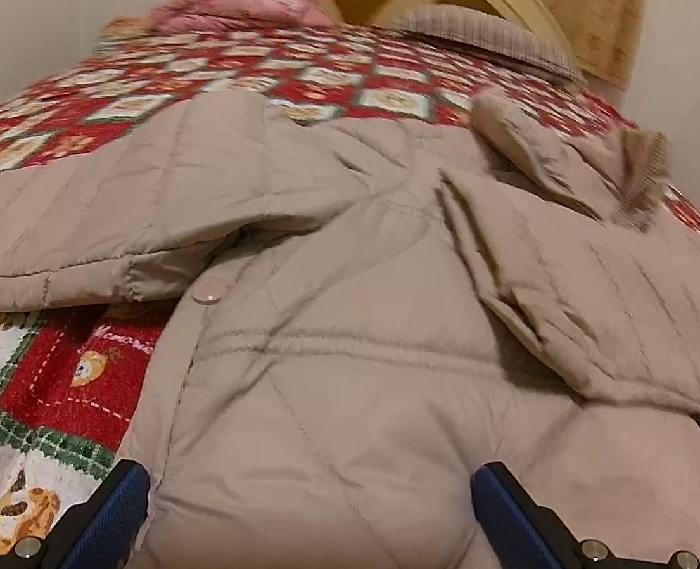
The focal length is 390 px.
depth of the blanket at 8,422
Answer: 9.9 cm
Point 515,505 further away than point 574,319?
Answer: no
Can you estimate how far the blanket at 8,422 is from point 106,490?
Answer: 7.8 cm
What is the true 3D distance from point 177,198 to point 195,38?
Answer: 97.1 cm
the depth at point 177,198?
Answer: 14.4 cm
